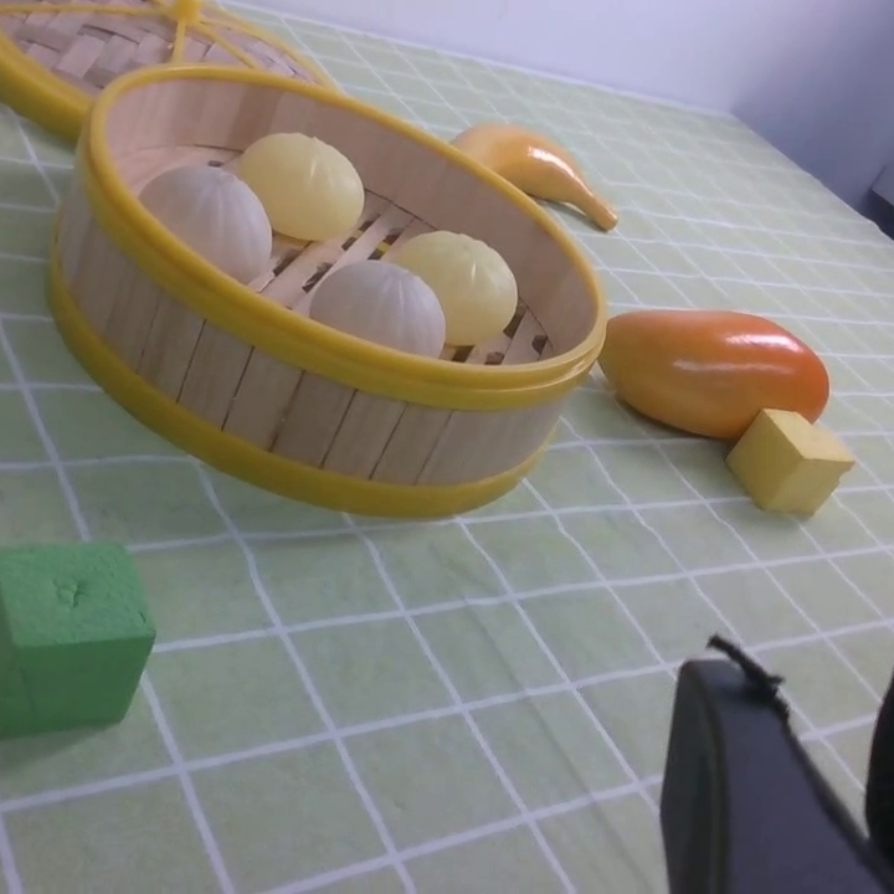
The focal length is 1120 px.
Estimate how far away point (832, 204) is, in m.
1.031
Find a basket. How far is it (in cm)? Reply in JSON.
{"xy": [373, 430], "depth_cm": 38.3}
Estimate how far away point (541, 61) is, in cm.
95.0
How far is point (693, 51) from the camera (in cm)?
102.4
